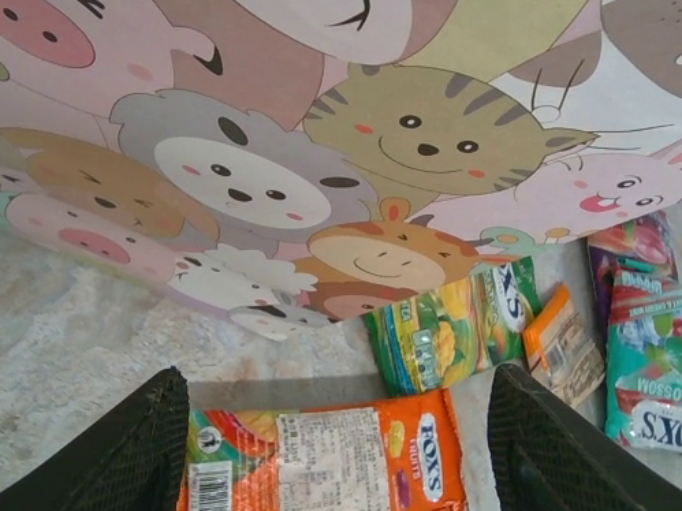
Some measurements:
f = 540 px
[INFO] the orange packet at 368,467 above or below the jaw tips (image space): below
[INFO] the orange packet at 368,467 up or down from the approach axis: down
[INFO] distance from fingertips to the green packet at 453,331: 24.0 centimeters
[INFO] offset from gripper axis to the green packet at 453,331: right 7.0 centimeters, then down 13.9 centimeters
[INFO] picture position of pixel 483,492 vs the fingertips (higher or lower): lower
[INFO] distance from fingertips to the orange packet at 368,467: 18.6 centimeters
